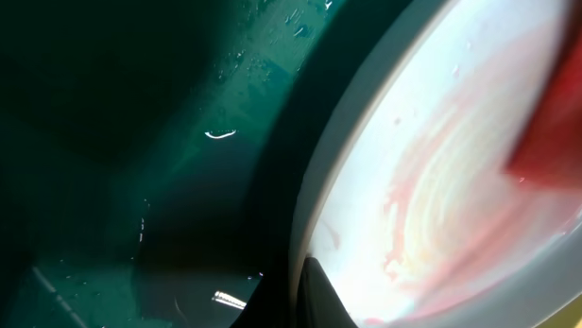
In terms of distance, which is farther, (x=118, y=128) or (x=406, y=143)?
(x=406, y=143)

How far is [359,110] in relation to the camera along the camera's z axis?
2.93 inches

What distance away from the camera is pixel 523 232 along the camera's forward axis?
0.450 ft

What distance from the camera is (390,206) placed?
97 millimetres

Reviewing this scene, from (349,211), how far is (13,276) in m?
0.08

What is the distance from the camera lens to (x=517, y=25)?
8.0 cm

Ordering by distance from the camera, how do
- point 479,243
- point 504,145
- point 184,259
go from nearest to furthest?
point 184,259
point 504,145
point 479,243

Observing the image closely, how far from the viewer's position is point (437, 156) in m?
0.10

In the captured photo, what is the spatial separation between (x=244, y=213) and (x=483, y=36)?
0.256ft

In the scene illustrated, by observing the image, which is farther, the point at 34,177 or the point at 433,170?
the point at 433,170

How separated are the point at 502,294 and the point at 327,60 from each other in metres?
0.16

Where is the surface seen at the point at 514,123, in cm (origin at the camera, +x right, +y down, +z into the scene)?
(7.5, -1.4, 10.1)

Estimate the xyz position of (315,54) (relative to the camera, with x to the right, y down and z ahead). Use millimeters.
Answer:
(5, -24, 67)

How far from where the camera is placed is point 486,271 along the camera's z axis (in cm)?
14.2

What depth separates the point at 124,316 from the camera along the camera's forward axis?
0.279 feet

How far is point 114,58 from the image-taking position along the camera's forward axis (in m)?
0.06

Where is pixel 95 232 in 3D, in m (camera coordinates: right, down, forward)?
(-0.044, 0.016, 0.070)

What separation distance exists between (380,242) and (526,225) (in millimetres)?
83

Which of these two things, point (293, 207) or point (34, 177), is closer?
point (34, 177)

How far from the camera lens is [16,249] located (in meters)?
0.07

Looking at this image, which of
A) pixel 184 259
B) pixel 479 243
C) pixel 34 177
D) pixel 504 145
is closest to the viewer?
pixel 34 177

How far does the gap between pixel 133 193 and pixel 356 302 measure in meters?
0.09

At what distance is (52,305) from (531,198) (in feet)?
0.55
